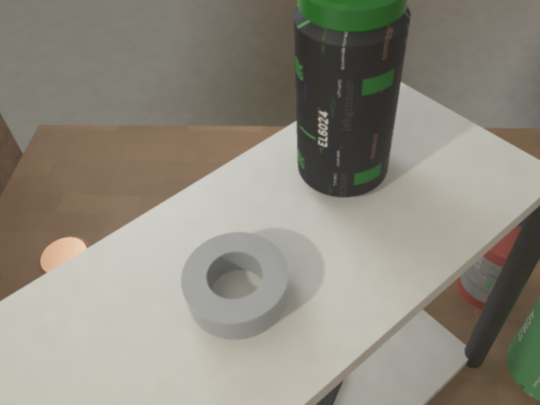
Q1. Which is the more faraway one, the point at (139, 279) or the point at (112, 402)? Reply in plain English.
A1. Of the two, the point at (139, 279) and the point at (112, 402), the farther is the point at (139, 279).

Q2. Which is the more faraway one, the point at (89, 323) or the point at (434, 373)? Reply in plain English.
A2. Of the two, the point at (89, 323) and the point at (434, 373), the farther is the point at (434, 373).

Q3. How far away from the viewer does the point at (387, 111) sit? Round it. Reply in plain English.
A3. The point at (387, 111) sits 12 inches from the camera.

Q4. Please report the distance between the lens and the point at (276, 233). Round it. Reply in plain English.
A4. Looking through the camera, the point at (276, 233) is about 14 inches away.

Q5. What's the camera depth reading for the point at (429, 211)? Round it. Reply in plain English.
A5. From where the picture was taken, the point at (429, 211) is about 14 inches away.

